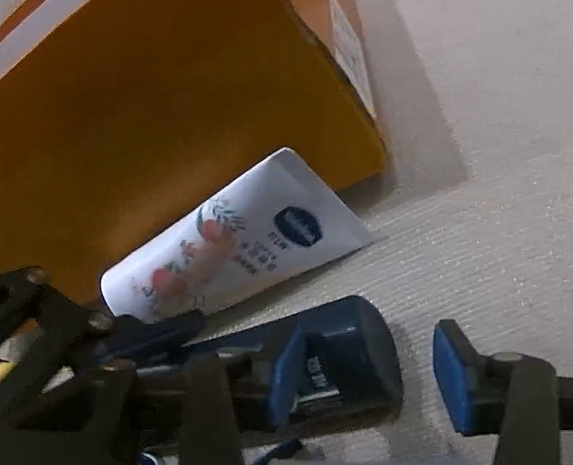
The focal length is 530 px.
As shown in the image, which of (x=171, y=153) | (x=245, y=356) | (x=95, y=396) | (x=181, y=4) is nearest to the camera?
(x=95, y=396)

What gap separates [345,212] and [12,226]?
14.6 centimetres

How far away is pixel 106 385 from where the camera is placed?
0.085 meters

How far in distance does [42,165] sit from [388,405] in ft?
0.499

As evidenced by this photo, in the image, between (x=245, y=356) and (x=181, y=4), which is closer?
(x=245, y=356)

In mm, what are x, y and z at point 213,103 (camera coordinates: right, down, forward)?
(-25, -43, 176)

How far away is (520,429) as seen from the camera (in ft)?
0.225

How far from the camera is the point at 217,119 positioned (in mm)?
180

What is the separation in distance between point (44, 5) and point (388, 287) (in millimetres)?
320

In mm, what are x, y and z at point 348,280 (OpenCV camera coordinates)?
(23, 18, 193)

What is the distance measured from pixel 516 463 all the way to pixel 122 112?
16.1 centimetres

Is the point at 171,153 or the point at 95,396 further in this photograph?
the point at 171,153

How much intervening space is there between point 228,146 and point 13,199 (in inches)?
3.83

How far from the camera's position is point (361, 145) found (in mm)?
190

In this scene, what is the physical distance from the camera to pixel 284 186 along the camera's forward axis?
18.2cm

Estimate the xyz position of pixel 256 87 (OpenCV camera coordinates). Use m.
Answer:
(-0.011, -0.048, 0.172)

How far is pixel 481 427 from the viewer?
92 mm

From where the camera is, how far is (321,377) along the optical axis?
155mm

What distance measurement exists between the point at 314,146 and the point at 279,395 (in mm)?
108

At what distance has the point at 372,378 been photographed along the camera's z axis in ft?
0.491

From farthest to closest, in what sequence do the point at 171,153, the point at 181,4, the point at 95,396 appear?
the point at 171,153 → the point at 181,4 → the point at 95,396

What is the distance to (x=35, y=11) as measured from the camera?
33.7cm
